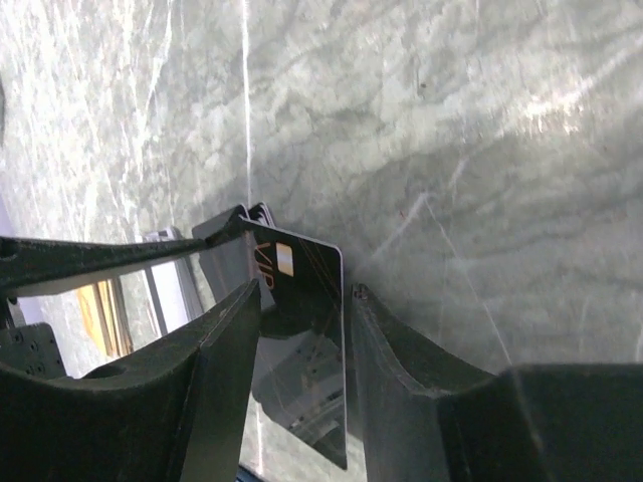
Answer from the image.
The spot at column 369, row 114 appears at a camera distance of 13.0 cm.
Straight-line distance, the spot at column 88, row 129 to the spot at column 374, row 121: 25.7 cm.
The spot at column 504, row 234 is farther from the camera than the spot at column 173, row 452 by 4.5 cm.
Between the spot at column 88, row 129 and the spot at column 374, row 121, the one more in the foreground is the spot at column 374, row 121.
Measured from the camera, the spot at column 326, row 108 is 14.1 cm away.
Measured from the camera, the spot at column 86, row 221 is 37.1 cm away.
